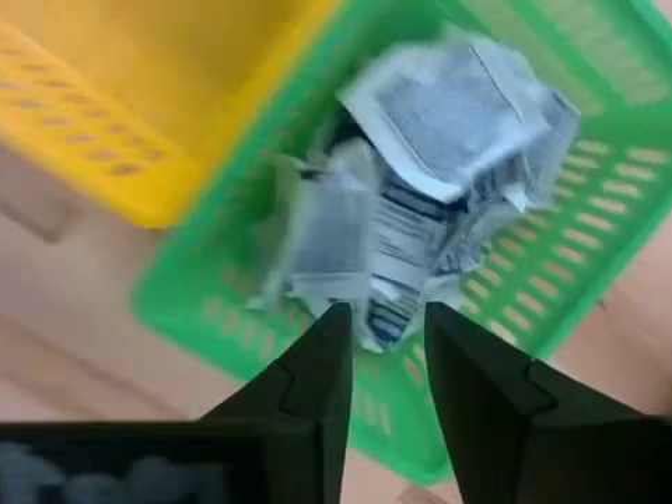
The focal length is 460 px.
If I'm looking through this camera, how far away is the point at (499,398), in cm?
approx. 6.5 centimetres
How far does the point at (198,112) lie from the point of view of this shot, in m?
approx. 0.163 metres
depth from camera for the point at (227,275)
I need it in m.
approx. 0.163 metres
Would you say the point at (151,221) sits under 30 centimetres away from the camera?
yes
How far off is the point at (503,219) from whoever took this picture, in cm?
approx. 15.9 centimetres
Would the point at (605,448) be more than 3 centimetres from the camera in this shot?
yes
